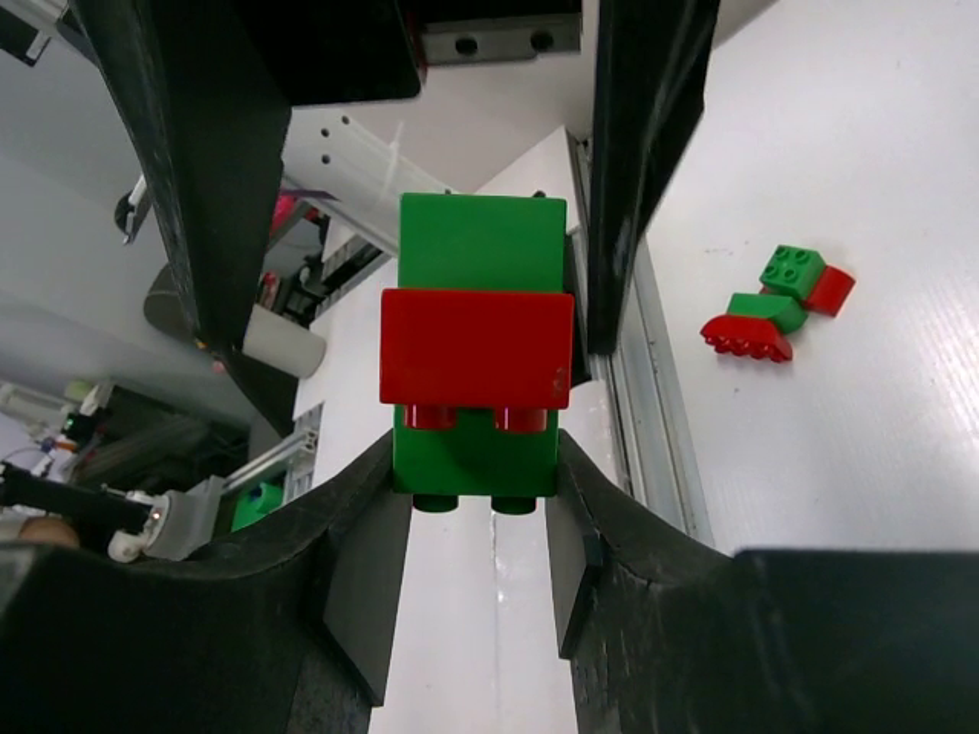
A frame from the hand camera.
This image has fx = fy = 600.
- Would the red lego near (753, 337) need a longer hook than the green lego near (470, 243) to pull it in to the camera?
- Yes
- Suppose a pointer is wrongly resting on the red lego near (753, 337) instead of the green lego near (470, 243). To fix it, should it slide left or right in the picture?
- Left
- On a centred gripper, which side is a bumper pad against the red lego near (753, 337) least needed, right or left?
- Left
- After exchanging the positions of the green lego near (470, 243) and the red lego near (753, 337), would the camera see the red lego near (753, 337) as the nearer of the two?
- Yes
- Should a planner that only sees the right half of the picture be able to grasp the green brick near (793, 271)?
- Yes
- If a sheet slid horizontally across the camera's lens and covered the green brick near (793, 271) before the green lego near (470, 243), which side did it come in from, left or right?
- Right
